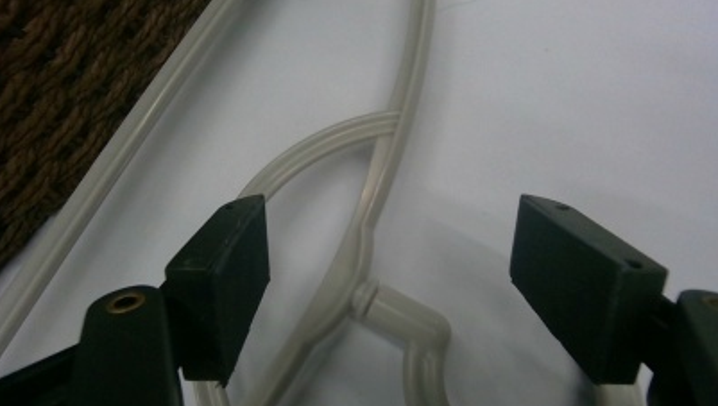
the spot at pixel column 292, row 251 depth: 0.146 m
line length the spot at pixel column 165, row 111 to the spot at pixel column 310, row 299: 0.108 m
range to the spot at pixel column 165, row 111: 0.173 m
the spot at pixel column 111, row 342 z distance from camera: 0.056 m
depth at the spot at pixel column 674, row 372: 0.064 m
